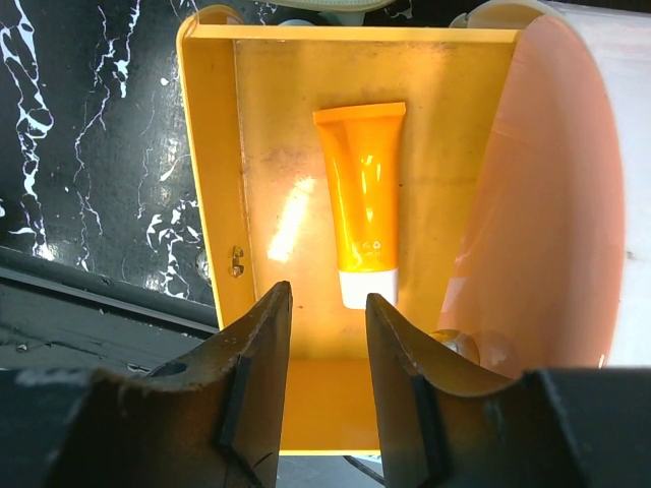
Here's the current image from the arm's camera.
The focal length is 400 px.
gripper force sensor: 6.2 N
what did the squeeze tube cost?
Can't tell the tube's price from a photo.
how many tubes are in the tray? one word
One
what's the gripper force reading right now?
The gripper force reads 6.2 N.
i need the depth for the orange tube at (364,183)
[cm] Roughly is fine. Answer in a sentence.
The distance between the camera and the orange tube at (364,183) comes out to 21 centimeters.
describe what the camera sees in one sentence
Two dark gripper fingers point at an orange tube with a white cap lying in a yellow-orange tray, with a black marble-patterned surface to the left.
Say whether pixel (248,192) sits closer to the lens than pixel (26,248) does.
yes
